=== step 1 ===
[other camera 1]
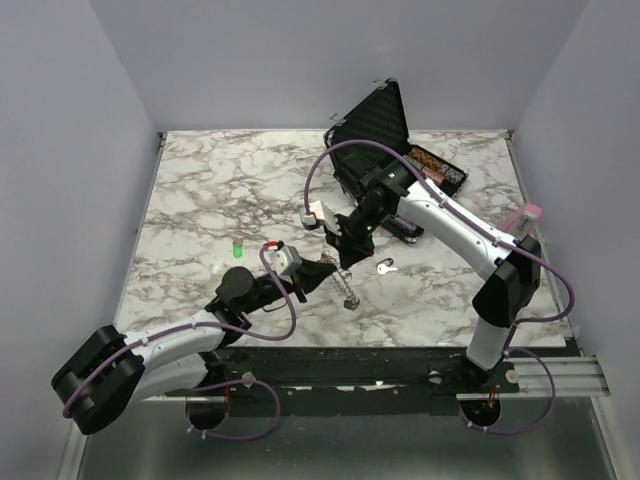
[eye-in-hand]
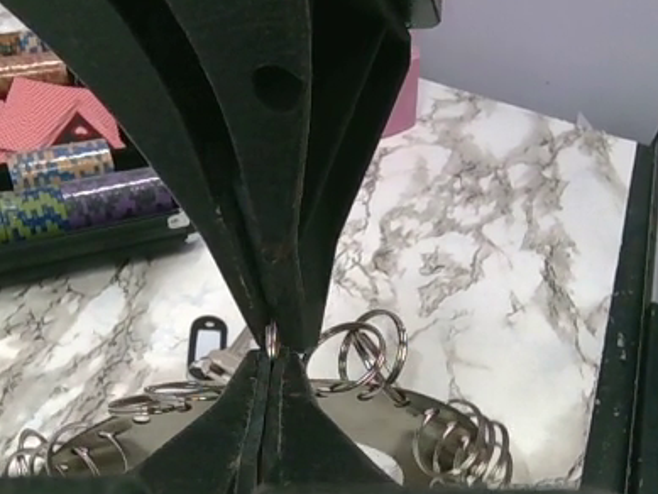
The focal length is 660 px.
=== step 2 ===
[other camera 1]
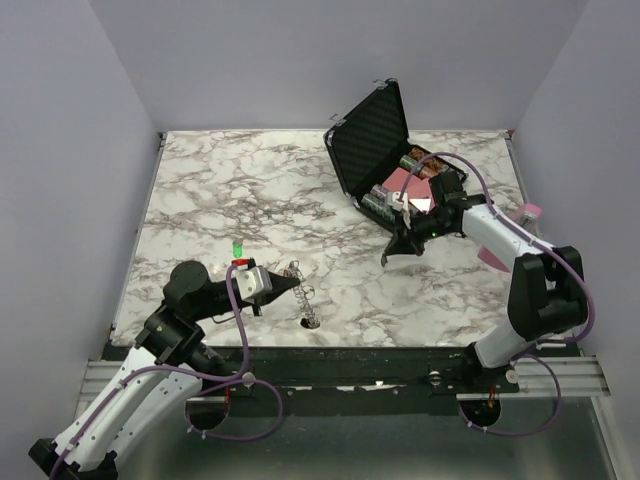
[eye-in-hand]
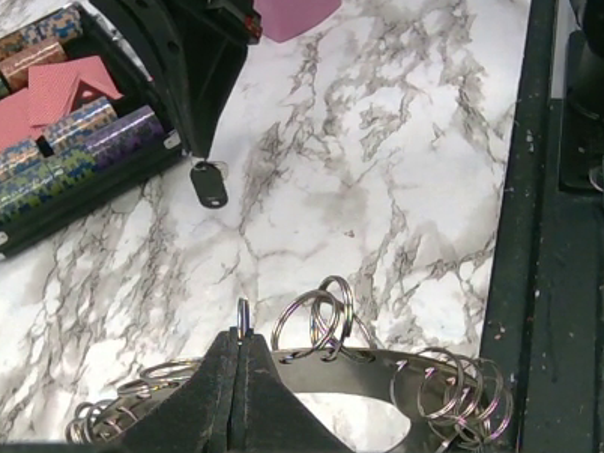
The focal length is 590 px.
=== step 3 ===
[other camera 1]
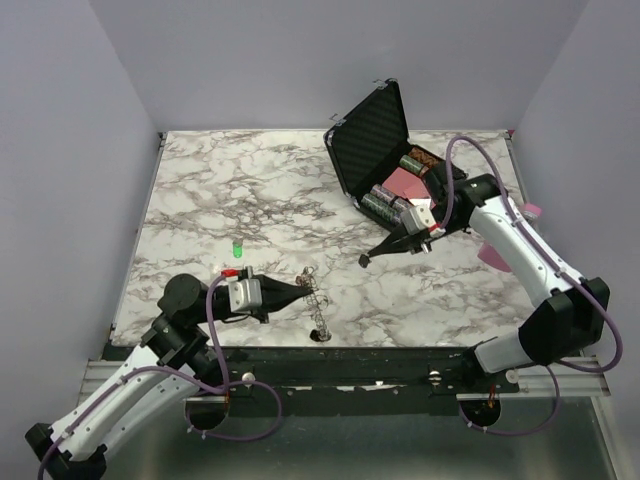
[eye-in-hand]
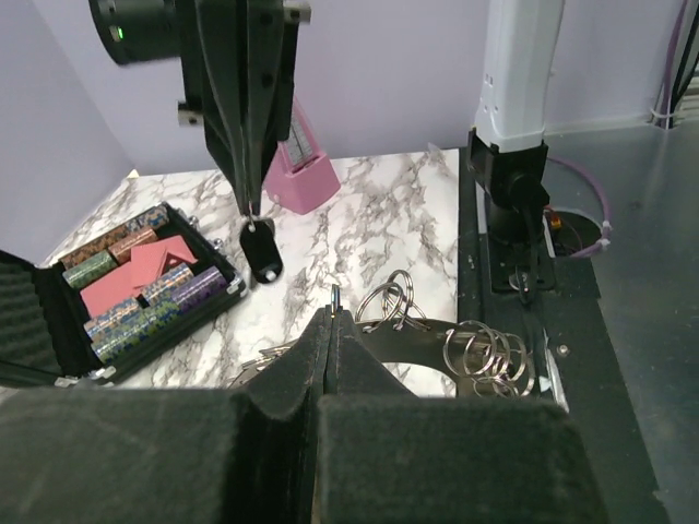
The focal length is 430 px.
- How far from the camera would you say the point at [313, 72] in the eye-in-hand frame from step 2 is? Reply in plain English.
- The camera sees the point at [313, 72] in the eye-in-hand frame from step 2 at a depth of 60.4 cm.
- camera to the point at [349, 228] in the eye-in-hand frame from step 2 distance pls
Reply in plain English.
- From the lens, the point at [349, 228] in the eye-in-hand frame from step 2 is about 47.2 cm away.
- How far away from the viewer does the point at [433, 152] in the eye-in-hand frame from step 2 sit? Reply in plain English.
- From where the picture was taken, the point at [433, 152] in the eye-in-hand frame from step 2 is about 51.2 cm away.
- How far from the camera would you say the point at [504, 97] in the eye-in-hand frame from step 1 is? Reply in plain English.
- The point at [504, 97] in the eye-in-hand frame from step 1 lies at roughly 73.4 cm from the camera.
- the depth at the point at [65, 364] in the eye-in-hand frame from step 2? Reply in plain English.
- From the lens, the point at [65, 364] in the eye-in-hand frame from step 2 is about 42.3 cm away.
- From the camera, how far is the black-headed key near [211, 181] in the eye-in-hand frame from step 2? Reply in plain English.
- From where the picture was taken, the black-headed key near [211, 181] in the eye-in-hand frame from step 2 is about 43.0 cm away.
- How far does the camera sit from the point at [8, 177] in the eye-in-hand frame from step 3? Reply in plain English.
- From where the picture was taken, the point at [8, 177] in the eye-in-hand frame from step 3 is about 69.8 cm away.
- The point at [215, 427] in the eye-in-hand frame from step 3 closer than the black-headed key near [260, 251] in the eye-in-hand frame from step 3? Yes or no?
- Yes.
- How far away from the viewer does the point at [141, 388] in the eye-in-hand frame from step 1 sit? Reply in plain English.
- The point at [141, 388] in the eye-in-hand frame from step 1 has a depth from the camera of 36.1 cm.
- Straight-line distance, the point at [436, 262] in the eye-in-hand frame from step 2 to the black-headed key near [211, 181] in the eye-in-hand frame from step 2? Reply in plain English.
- The 3D distance between the point at [436, 262] in the eye-in-hand frame from step 2 and the black-headed key near [211, 181] in the eye-in-hand frame from step 2 comes to 17.6 cm.
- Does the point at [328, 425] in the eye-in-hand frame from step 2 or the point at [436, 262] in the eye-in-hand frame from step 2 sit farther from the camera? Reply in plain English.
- Depth comparison of the point at [328, 425] in the eye-in-hand frame from step 2 and the point at [436, 262] in the eye-in-hand frame from step 2: the farther is the point at [436, 262] in the eye-in-hand frame from step 2.
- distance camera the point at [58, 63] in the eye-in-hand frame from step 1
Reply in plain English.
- The point at [58, 63] in the eye-in-hand frame from step 1 has a depth from the camera of 54.3 cm.
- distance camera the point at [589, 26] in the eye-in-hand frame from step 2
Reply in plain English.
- The point at [589, 26] in the eye-in-hand frame from step 2 is at a depth of 42.6 cm.
